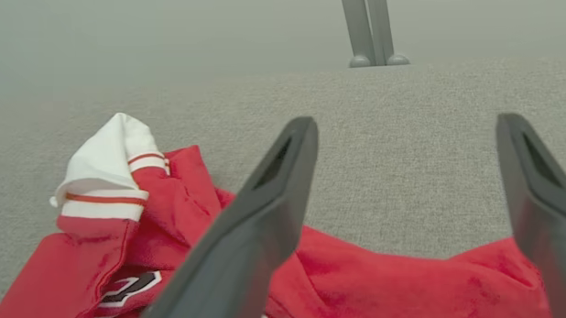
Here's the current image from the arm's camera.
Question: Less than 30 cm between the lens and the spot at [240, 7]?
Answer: no

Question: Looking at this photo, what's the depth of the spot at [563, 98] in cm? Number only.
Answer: 33.2

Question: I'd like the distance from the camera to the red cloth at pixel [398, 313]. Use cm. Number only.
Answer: 20.6

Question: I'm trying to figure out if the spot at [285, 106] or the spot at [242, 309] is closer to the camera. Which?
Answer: spot at [242, 309]

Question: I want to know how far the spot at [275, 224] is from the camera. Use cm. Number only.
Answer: 8.7

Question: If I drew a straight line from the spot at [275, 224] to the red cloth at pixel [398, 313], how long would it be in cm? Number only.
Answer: 14.2

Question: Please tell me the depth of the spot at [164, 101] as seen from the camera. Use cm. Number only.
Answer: 51.9

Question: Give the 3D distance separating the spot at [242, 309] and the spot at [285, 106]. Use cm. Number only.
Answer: 37.0

